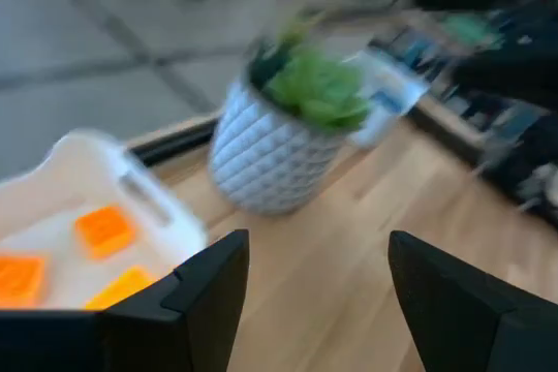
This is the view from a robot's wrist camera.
From the end effector fingertips to the potted plant near (283, 134) it is 20.0cm.
